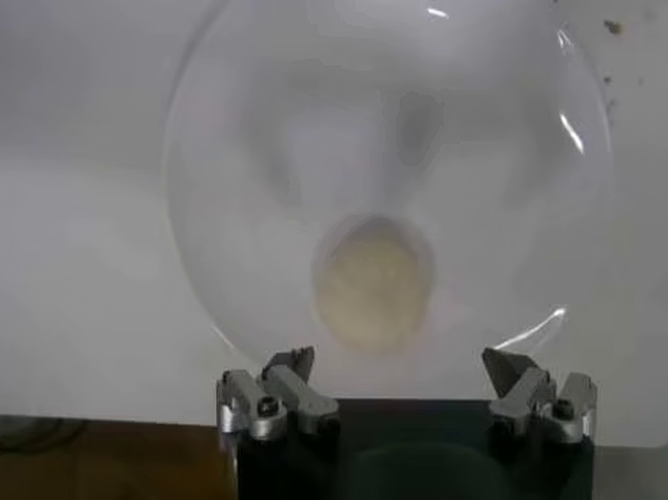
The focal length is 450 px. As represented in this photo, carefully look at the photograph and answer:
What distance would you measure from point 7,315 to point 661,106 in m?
0.504

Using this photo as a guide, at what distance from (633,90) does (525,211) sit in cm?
12.9

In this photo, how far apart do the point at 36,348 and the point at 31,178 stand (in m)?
0.115

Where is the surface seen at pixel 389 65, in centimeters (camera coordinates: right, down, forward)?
(3.9, -12.7, 31.0)

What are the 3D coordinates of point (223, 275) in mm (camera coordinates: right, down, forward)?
(-76, 18, 326)

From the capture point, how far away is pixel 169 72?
0.308 metres

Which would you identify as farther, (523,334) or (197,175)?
(523,334)

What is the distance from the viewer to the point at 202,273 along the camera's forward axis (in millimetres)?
325

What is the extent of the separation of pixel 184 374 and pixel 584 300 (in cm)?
31.5

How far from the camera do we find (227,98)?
0.298m

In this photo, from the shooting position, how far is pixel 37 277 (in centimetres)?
32.0

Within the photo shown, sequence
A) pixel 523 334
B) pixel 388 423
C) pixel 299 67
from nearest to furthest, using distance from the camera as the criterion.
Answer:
1. pixel 388 423
2. pixel 299 67
3. pixel 523 334

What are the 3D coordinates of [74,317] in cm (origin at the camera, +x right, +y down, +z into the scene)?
(-17.7, 4.6, 32.6)

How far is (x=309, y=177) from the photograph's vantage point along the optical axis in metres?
0.321

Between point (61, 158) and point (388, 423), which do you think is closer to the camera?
point (388, 423)

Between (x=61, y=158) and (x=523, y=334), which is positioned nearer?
(x=61, y=158)

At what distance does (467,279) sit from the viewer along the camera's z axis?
33.9 centimetres

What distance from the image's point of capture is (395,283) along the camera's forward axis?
13.12 inches

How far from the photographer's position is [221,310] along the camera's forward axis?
32.9 cm

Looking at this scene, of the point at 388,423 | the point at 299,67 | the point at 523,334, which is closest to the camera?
the point at 388,423

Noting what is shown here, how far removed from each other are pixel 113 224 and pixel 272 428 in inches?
9.03

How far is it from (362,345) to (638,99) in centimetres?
29.0

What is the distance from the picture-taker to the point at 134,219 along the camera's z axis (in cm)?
31.9
